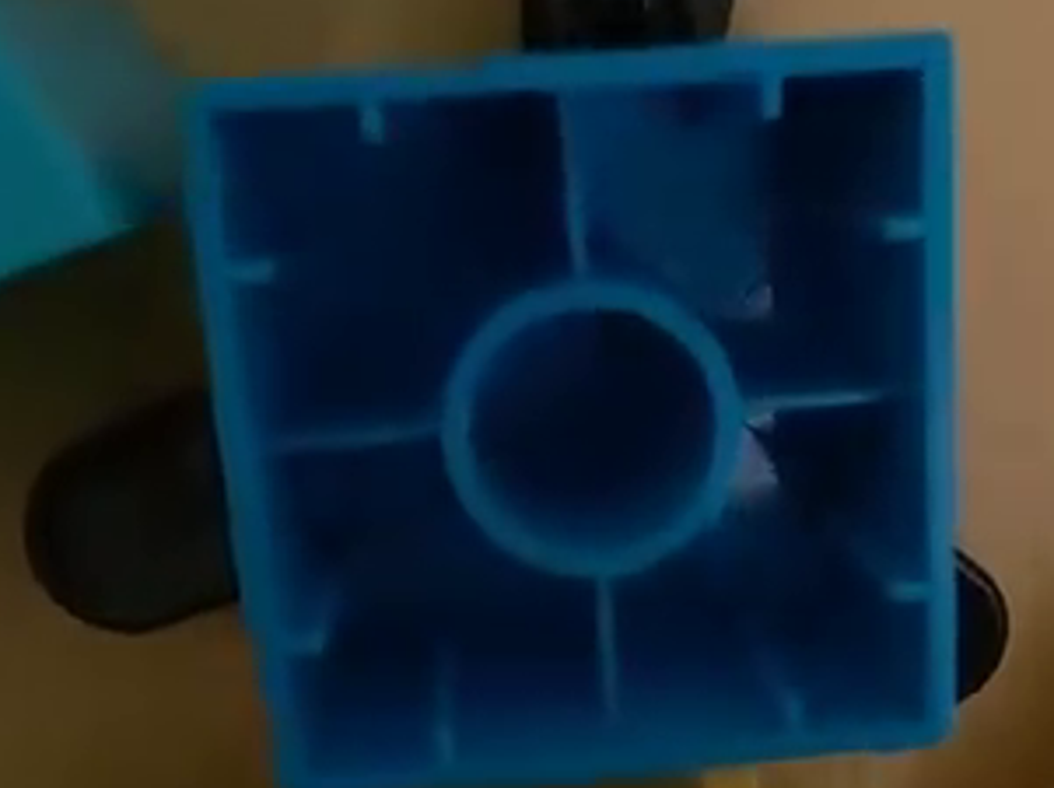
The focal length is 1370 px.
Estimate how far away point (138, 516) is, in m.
0.078
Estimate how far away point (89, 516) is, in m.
0.078
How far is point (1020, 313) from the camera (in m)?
0.089
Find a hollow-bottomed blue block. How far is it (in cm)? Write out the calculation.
Pixel: (583, 330)
Opposite edges: (221, 447), (950, 386)
Span in pixels = sqrt((950 - 221)**2 + (447 - 386)**2) = 732 px
Real span ~ 3.2 cm
Depth = focal length * real span / span in pixels = 1370 * 3.2 / 732 = 6.0 cm
